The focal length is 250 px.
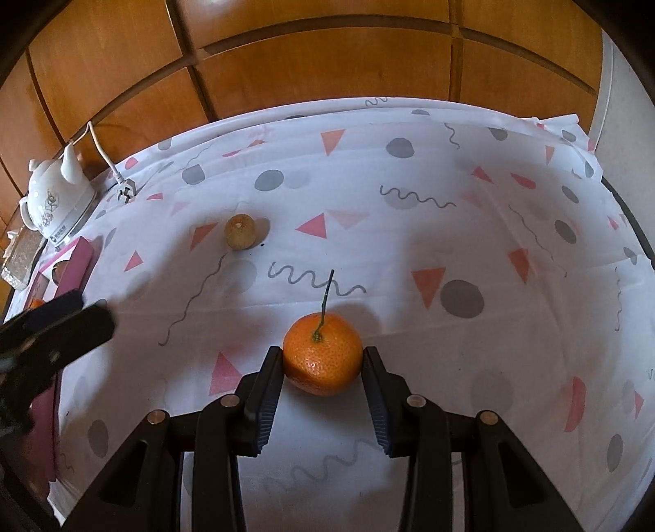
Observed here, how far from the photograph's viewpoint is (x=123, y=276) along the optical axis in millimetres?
193

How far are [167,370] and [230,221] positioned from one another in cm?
11.8

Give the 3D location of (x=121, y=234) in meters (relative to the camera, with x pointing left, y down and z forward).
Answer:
(0.242, -0.062, 0.228)

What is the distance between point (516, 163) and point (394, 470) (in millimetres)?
336

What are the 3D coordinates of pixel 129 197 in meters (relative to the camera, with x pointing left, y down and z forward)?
(0.300, -0.138, 0.291)

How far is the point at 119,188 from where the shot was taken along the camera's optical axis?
10.70 inches

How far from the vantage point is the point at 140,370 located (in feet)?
0.455

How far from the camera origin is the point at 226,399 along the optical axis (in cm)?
7.6

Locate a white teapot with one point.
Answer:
[55,201]

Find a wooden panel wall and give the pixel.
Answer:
(328,61)

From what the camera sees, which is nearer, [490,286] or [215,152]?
[490,286]

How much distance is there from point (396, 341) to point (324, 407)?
54 mm

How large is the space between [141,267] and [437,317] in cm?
25.1

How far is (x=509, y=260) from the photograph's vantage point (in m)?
0.153

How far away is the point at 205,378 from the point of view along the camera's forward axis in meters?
0.134

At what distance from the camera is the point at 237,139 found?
11.85 inches

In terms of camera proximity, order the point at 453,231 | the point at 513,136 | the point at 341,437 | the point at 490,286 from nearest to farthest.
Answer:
the point at 341,437 < the point at 490,286 < the point at 453,231 < the point at 513,136

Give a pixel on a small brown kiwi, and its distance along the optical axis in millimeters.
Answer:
(240, 230), 176 millimeters

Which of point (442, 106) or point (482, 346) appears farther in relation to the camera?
point (442, 106)

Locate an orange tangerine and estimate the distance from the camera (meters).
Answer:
(322, 353), 0.105 meters

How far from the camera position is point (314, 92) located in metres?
0.293
